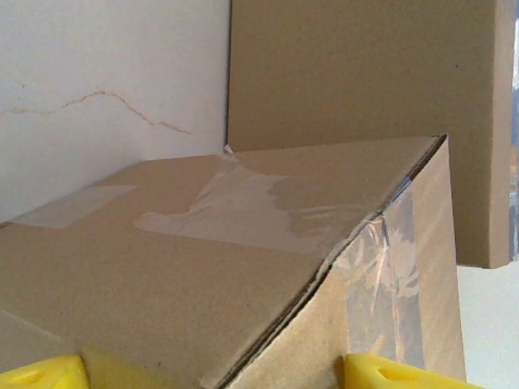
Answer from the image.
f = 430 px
Q: Suppose the robot wants the box at (180, 271) dead centre in its view. Should it rotate the camera right or left?
A: left
Q: To centre the box at (180, 271) in the photo, should the camera be panned left or right?
A: left
